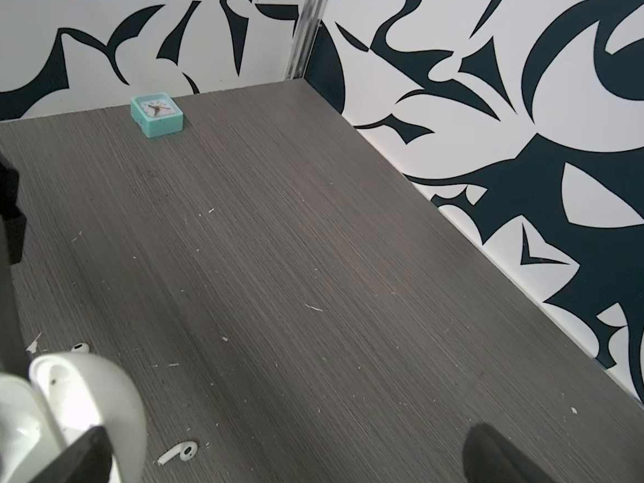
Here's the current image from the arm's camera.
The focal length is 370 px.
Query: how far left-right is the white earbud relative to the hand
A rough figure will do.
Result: Left by 10 centimetres.
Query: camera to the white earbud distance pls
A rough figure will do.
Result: About 32 centimetres.
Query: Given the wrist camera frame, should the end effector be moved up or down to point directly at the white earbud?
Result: Down.
